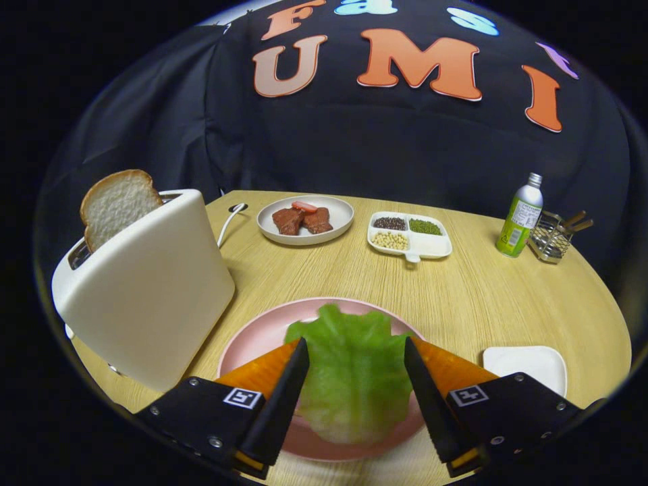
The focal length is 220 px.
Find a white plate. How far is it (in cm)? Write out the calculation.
Position in the image: (340, 210)
Edges: (259, 227), (354, 212)
Apparent size = sqrt((354 - 259)**2 + (227 - 212)**2) = 96 px
Real size ~ 21.6 cm
Distance from the camera = focal length * real size / apparent size = 220 * 21.6 / 96 = 49.5 cm
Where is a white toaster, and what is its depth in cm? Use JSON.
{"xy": [175, 287], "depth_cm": 15.3}
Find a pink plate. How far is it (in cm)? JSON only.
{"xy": [259, 338], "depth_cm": 20.6}
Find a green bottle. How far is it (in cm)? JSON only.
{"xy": [526, 206], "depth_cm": 33.3}
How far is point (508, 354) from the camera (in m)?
0.20
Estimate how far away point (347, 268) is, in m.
0.36
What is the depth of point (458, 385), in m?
0.07
